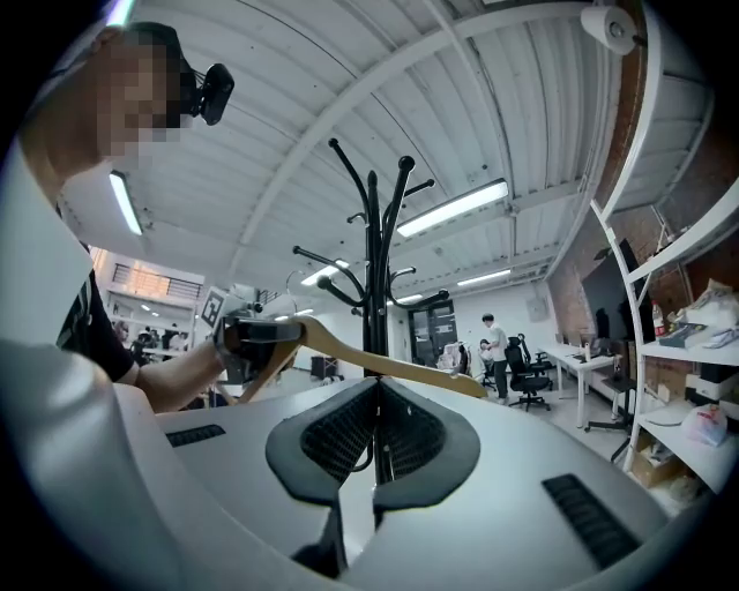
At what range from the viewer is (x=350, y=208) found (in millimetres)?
2005

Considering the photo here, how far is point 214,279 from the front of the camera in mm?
2879

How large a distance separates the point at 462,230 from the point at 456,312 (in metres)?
3.29

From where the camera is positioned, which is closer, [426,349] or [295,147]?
[295,147]

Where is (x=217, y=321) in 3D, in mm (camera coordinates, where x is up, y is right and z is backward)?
(-41, -237, -205)

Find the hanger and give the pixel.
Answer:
(380, 365)

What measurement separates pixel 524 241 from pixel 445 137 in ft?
9.01

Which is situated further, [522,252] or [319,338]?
[522,252]

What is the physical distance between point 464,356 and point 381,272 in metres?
2.75

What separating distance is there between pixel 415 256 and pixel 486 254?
1.53 meters

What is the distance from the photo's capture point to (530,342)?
11.598 feet

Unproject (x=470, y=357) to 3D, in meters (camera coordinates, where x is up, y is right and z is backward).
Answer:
(-0.968, 1.444, -2.392)

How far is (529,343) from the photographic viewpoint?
354.5 cm

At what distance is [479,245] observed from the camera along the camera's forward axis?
113.14 inches

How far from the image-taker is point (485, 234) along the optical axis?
8.414 ft

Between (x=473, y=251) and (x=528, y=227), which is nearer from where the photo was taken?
(x=528, y=227)

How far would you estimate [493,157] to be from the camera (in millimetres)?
1243

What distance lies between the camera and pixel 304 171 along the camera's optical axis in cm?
144.0
